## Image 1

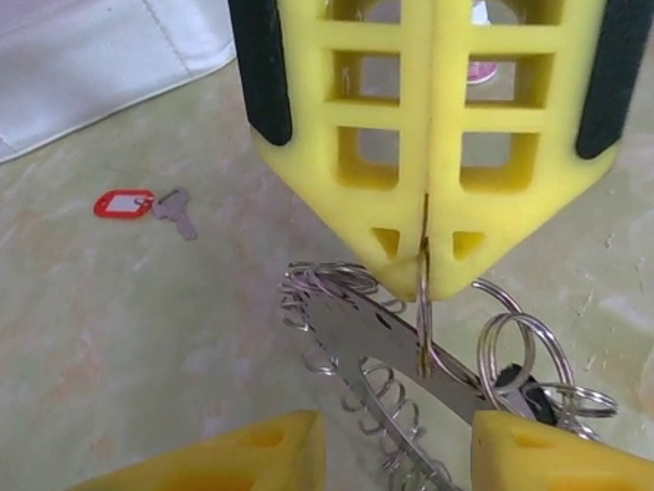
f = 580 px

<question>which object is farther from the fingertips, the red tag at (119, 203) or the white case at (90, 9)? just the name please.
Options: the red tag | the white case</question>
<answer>the white case</answer>
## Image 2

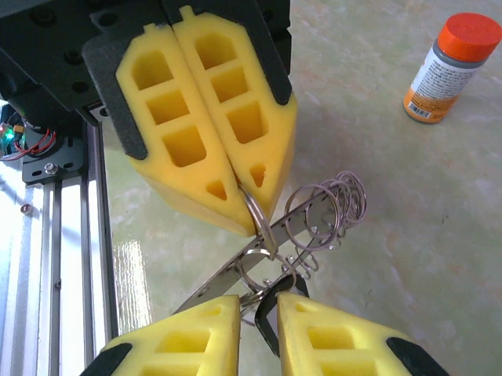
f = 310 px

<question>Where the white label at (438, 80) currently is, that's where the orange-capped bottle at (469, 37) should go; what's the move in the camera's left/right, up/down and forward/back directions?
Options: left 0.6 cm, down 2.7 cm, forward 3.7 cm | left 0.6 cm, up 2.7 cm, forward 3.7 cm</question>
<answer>left 0.6 cm, down 2.7 cm, forward 3.7 cm</answer>
